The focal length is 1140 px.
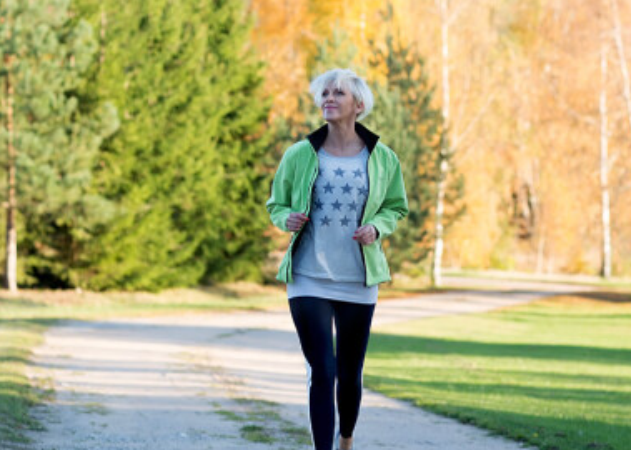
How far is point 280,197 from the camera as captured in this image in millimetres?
6634

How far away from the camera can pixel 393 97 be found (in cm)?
3829

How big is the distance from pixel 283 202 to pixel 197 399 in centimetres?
538

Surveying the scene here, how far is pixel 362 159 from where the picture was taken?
21.8ft

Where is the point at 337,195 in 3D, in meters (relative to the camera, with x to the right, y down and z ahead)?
(0.12, -0.17, 6.52)

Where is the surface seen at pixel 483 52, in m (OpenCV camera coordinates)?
(7.91, -8.11, 53.50)

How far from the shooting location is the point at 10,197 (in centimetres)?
2909

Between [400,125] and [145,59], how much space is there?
925 centimetres

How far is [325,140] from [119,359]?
937cm

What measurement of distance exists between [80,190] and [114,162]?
2.08m

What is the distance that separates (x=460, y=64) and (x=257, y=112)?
14.9m

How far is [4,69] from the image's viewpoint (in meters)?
28.6

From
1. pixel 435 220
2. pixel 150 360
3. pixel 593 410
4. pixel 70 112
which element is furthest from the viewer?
pixel 435 220

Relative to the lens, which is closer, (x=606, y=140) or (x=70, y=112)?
(x=70, y=112)

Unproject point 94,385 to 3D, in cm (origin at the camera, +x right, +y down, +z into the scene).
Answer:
(-241, 175, 1254)

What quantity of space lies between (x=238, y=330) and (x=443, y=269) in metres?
36.4

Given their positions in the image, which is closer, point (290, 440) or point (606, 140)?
point (290, 440)

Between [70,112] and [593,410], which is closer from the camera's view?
[593,410]

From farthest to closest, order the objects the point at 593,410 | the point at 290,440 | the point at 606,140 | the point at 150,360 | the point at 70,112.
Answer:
1. the point at 606,140
2. the point at 70,112
3. the point at 150,360
4. the point at 593,410
5. the point at 290,440

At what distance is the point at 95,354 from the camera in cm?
1600

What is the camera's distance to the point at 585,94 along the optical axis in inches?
2142

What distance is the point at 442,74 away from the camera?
1855 inches

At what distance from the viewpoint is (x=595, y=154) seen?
60.3m
